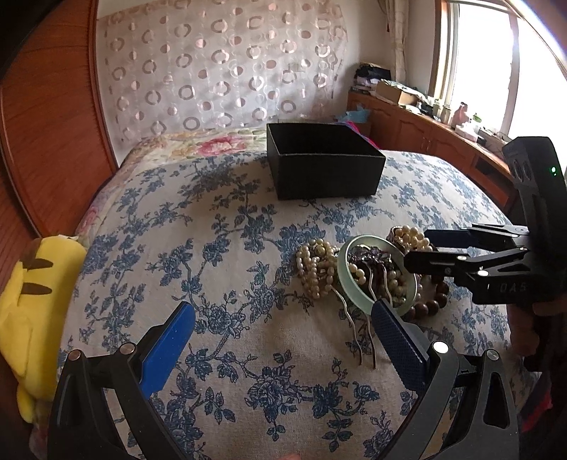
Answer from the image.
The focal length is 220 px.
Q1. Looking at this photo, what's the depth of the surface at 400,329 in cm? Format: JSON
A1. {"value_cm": 7.7}

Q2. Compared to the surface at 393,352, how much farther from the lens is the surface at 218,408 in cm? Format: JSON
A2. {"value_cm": 2.3}

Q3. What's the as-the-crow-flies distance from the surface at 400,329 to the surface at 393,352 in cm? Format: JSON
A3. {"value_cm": 1.1}

